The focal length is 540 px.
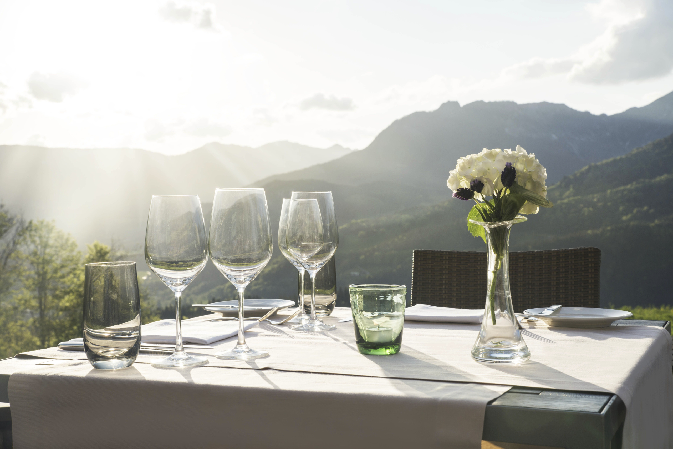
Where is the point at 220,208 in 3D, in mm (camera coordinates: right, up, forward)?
(-203, 28, 946)

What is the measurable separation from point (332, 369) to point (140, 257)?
8395 millimetres

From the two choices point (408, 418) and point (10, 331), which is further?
point (10, 331)

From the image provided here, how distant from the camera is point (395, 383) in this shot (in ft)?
2.36

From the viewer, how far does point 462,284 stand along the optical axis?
2.16 m

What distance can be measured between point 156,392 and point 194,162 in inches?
361

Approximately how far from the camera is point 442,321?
131 cm

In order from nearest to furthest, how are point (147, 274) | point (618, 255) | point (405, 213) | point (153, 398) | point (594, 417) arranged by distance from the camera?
point (594, 417) → point (153, 398) → point (147, 274) → point (618, 255) → point (405, 213)

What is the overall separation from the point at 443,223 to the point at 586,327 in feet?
28.1

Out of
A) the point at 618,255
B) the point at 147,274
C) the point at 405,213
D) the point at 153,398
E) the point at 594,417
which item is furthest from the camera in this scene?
the point at 405,213

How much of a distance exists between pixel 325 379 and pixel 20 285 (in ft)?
39.5

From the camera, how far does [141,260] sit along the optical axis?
846 cm

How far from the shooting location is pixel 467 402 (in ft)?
2.06

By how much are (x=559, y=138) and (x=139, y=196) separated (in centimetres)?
785

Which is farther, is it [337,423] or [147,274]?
[147,274]

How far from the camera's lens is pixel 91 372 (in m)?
0.83

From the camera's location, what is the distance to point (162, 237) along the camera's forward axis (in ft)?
2.96

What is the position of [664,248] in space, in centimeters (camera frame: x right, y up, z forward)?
(503, -36, 824)

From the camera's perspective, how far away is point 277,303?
1.62 metres

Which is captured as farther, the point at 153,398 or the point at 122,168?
the point at 122,168

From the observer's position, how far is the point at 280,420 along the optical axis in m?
0.69

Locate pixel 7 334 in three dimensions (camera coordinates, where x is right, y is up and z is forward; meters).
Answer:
(-6.62, -2.22, 10.83)

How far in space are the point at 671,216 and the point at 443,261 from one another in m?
7.85
